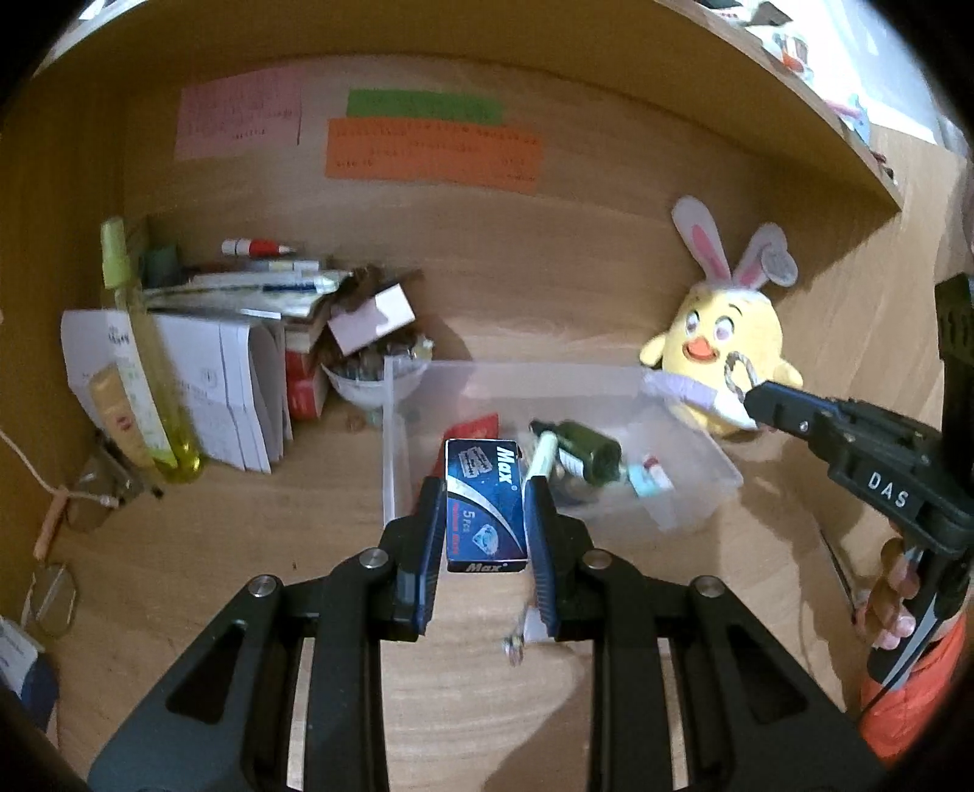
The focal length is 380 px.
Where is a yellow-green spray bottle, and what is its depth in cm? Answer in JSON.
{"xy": [167, 446], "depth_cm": 21.6}
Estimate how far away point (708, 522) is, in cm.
29.5
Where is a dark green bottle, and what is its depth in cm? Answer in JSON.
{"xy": [590, 455], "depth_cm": 27.8}
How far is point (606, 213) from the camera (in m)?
0.364
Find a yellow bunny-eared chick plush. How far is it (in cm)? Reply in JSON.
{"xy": [725, 314], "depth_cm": 34.0}
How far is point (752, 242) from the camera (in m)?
0.354
